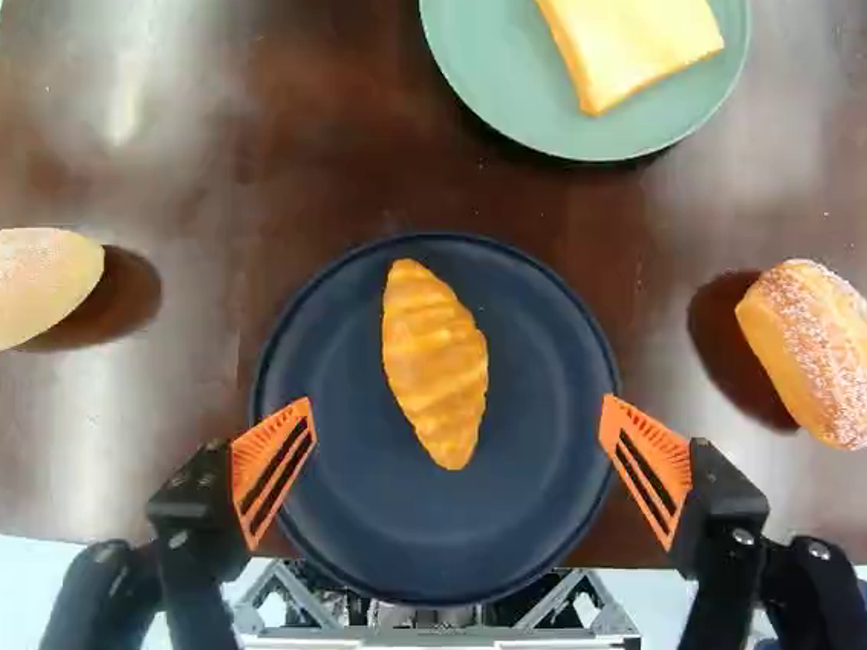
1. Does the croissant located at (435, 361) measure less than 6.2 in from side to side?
Yes
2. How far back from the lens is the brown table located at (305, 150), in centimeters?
Roughly 27.9 cm from the viewpoint.
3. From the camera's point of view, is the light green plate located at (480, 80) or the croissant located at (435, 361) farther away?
That would be the light green plate.
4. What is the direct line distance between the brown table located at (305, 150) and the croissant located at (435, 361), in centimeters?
Best guess: 19.5 cm.
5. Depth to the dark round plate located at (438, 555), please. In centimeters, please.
It's about 26.1 cm away.
